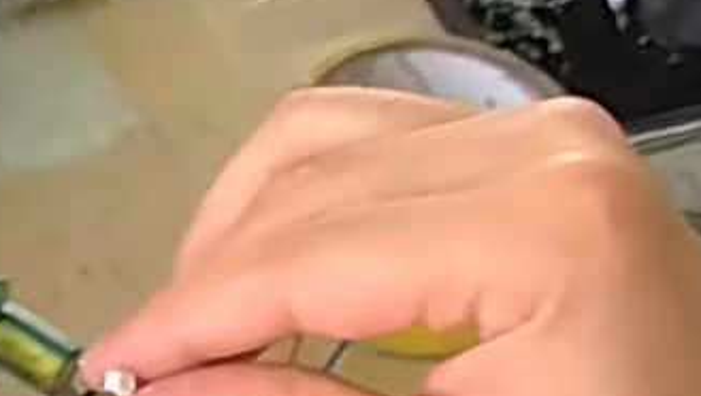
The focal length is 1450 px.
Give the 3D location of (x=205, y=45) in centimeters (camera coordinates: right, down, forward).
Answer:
(-4.9, -5.2, 49.2)

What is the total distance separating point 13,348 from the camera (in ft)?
0.968

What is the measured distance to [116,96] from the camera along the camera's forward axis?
47.5 cm

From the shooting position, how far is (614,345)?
9.10 inches

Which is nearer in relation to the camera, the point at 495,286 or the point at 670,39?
the point at 495,286

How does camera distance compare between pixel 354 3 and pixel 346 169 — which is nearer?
pixel 346 169

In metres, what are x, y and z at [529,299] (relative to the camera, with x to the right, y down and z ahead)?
(0.028, 0.016, 0.230)

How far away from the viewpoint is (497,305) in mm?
234

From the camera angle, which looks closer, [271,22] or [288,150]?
[288,150]

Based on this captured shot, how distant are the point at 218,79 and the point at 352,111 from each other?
200 millimetres

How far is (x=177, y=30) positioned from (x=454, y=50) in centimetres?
11.1

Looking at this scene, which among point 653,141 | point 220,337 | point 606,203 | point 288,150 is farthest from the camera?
point 653,141

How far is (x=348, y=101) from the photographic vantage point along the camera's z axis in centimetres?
28.8

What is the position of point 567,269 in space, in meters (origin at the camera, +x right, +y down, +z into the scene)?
(0.034, 0.011, 0.228)

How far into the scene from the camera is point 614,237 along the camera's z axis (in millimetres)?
229

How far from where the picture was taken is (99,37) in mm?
495

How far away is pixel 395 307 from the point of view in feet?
0.793

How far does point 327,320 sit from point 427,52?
20.1 centimetres

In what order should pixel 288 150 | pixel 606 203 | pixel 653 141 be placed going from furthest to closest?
pixel 653 141
pixel 288 150
pixel 606 203

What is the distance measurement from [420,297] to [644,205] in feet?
0.128

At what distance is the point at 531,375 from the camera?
0.232 metres

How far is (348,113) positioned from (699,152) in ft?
0.658
